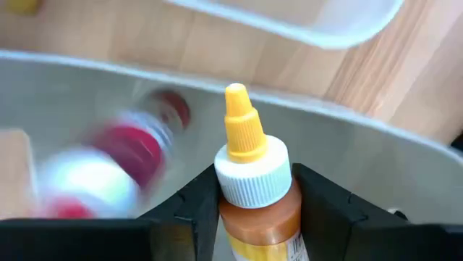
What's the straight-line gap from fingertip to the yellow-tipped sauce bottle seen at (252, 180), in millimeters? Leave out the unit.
33

